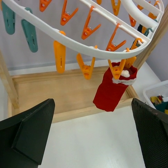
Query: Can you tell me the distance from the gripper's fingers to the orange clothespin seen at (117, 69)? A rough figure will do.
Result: Looks like 141mm.
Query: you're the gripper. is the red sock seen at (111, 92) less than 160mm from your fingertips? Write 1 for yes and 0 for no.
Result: 0
